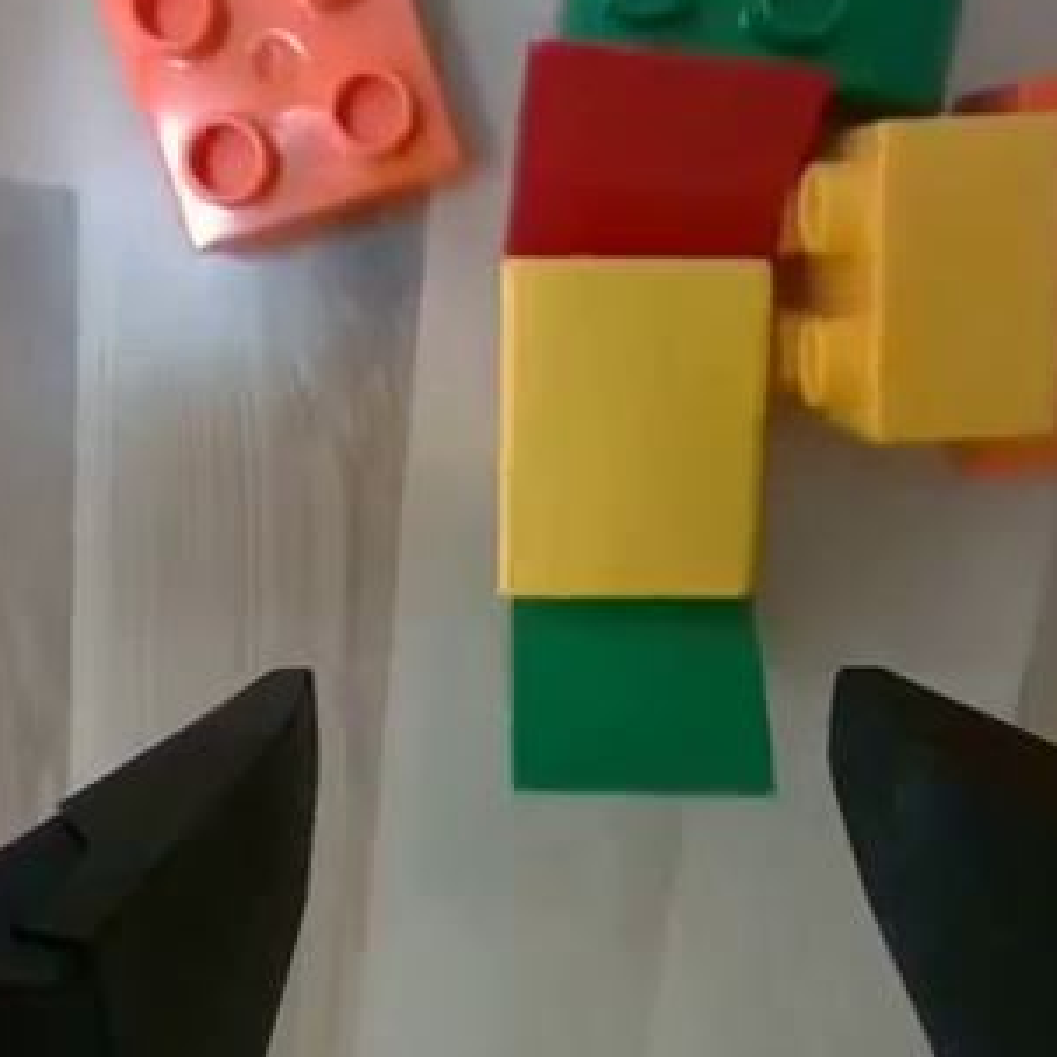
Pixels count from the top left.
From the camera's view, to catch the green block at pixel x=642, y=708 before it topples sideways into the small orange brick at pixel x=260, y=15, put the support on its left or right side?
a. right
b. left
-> b
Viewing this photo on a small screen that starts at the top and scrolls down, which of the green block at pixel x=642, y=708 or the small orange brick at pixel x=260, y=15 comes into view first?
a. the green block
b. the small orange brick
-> b
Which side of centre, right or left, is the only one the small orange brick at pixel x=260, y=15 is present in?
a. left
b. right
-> a
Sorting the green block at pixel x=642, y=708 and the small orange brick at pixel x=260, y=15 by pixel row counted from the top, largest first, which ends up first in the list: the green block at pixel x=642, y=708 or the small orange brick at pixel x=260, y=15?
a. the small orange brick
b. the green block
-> b
